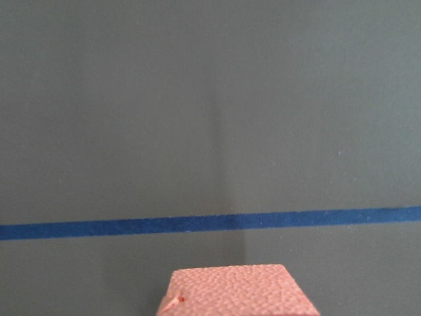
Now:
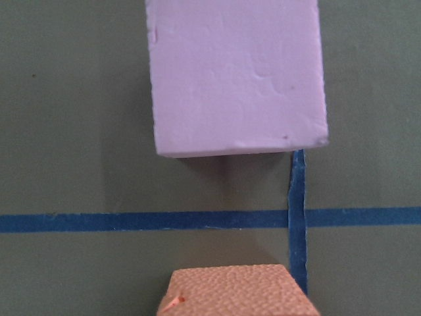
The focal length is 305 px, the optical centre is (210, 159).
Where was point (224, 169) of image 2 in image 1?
out of view
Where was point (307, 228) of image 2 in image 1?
out of view
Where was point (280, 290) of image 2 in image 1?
moved
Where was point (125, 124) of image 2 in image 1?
out of view
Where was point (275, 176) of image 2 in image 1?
out of view
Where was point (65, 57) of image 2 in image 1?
out of view
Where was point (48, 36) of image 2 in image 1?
out of view
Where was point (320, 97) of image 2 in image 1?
out of view
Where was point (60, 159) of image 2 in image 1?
out of view
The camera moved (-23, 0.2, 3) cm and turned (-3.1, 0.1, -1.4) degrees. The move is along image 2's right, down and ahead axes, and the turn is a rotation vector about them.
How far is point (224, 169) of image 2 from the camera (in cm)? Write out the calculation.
Same point in image 1: out of view, so can't triangulate
Depth by eye ≈ 16.7 cm
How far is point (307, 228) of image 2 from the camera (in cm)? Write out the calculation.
Same point in image 1: out of view, so can't triangulate
Depth by eye ≈ 16.7 cm
